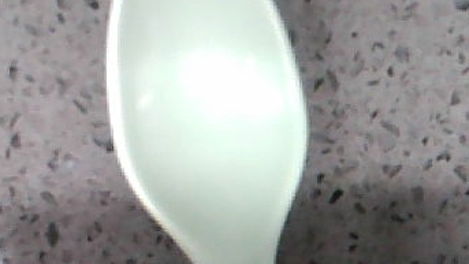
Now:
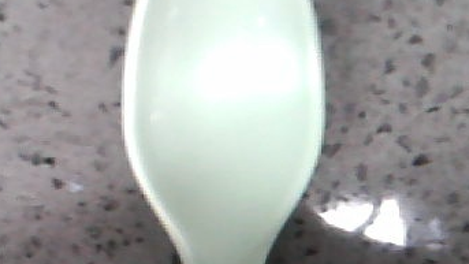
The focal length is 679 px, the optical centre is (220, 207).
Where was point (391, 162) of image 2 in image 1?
[447, 189]
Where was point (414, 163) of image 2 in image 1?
[468, 192]
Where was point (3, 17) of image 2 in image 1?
[98, 4]
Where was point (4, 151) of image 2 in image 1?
[78, 134]
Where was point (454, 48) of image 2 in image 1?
out of view
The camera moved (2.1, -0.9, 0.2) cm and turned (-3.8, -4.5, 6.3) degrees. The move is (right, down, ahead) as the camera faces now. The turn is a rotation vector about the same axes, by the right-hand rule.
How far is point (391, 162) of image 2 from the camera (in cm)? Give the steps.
Match in image 1: (447, 189)
Lens distortion: small
Without the rotation = (447, 189) rotated by (3.8, 4.5, -6.3) degrees = (503, 114)
Shift in x = 503 - 391 = 112 px
Pixels from centre = 503 - 220 = 283 px
Depth = (focal length · move right - pixels from centre · move ahead) / shift = (679 · 2.1 - 283 · 0.2) / 112 = (1425.9 - 56.6) / 112 = 1369.3 / 112 = 12.2 cm
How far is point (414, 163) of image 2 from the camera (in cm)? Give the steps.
Match in image 1: (468, 192)
Lens distortion: small
Without the rotation = (468, 192) rotated by (3.8, 4.5, -6.3) degrees = (526, 114)
Shift in x = 526 - 414 = 112 px
Pixels from centre = 526 - 220 = 306 px
Depth = (focal length · move right - pixels from centre · move ahead) / shift = (679 · 2.1 - 306 · 0.2) / 112 = (1425.9 - 61.2) / 112 = 1364.7 / 112 = 12.2 cm
